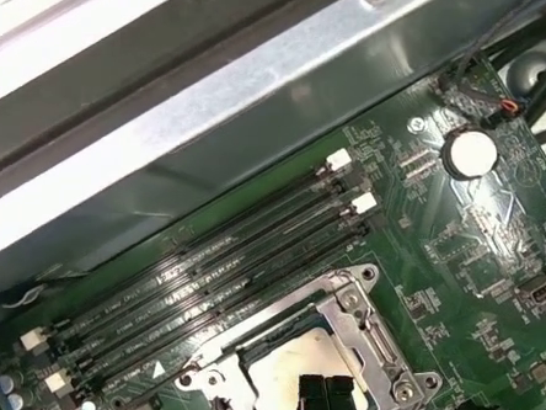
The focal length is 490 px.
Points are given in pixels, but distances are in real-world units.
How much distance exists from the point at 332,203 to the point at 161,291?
0.278 ft

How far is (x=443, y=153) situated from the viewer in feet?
0.71

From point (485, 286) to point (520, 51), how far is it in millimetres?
114

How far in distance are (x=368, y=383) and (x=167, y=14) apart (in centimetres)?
18.1

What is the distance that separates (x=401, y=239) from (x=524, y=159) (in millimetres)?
66

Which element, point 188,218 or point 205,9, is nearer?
point 205,9

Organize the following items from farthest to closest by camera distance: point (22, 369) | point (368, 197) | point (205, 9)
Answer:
point (22, 369) → point (368, 197) → point (205, 9)

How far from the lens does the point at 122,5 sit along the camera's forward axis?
25.1cm

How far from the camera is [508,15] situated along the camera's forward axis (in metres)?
0.17

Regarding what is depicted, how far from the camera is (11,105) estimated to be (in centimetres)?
7.1

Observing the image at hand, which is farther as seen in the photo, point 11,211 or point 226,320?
point 226,320

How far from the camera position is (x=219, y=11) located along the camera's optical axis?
6.9 cm

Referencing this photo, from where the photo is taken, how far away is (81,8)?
252 mm

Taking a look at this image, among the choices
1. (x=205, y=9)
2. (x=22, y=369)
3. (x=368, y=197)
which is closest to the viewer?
(x=205, y=9)

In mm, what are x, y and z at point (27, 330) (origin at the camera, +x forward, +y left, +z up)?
(222, 110, -56)

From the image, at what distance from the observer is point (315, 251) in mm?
214

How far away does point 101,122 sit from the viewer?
2.80 inches

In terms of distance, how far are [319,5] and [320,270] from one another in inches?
6.20

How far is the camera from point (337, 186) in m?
0.21

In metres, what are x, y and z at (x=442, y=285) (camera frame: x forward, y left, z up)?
(0.214, -0.075, -0.036)

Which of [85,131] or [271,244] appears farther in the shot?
[271,244]

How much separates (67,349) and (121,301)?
0.03 meters

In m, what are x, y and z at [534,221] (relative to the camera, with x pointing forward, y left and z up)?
(0.213, -0.117, -0.007)
